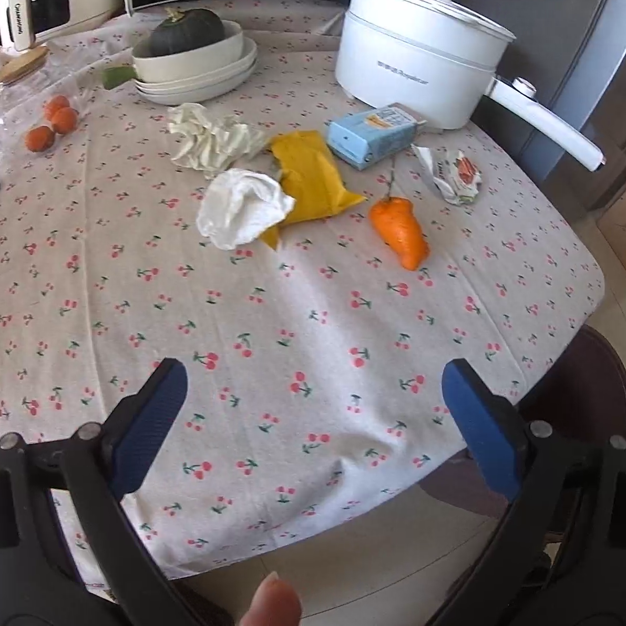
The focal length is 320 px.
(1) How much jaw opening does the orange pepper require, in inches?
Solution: about 1.2 inches
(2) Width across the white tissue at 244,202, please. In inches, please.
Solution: about 2.5 inches
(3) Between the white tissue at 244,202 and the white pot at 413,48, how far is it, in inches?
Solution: about 10.4 inches
